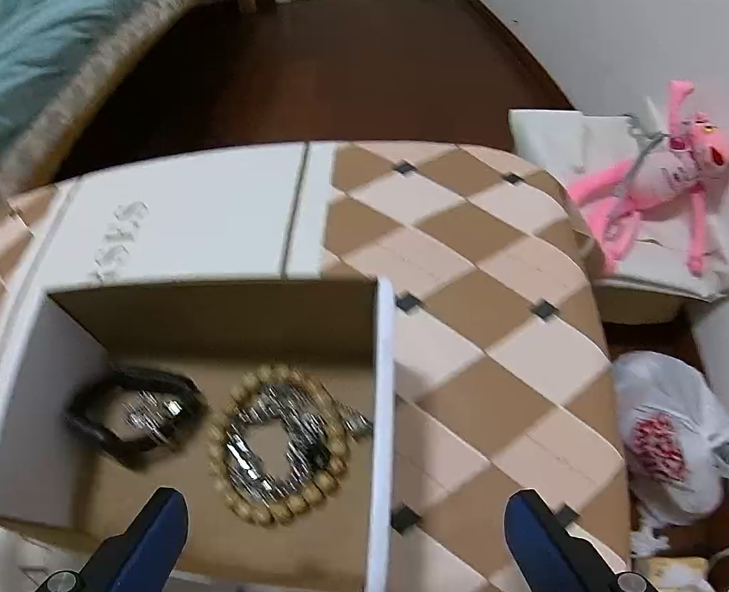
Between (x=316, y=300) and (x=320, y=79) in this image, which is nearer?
(x=316, y=300)

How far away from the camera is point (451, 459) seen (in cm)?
19.5

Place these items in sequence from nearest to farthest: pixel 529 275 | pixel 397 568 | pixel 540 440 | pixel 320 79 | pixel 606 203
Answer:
1. pixel 397 568
2. pixel 540 440
3. pixel 529 275
4. pixel 606 203
5. pixel 320 79

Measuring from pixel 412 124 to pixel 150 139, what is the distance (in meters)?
0.777

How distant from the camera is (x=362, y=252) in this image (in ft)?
0.878

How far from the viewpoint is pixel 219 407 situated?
211 mm

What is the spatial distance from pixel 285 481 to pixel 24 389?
0.462 feet

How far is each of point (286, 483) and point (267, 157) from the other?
0.250 meters

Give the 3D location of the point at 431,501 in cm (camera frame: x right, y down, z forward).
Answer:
(3.3, 9.7, 18.4)

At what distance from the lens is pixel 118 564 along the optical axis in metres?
0.063

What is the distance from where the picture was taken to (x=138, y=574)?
6.6cm

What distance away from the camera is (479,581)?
0.161 metres

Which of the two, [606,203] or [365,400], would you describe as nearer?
[365,400]

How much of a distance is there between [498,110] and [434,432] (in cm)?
121.3

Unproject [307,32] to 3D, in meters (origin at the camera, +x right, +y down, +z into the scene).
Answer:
(-0.217, -1.136, 1.546)

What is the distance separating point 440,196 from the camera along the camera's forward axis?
295mm

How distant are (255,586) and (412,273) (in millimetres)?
192

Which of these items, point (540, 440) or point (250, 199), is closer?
point (540, 440)

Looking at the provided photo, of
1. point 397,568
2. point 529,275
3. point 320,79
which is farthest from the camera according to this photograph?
point 320,79

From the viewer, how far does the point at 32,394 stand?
0.160 m

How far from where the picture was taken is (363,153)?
1.061ft

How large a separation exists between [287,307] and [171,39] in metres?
2.169

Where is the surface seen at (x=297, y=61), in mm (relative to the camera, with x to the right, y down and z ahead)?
(-224, -860, 1363)
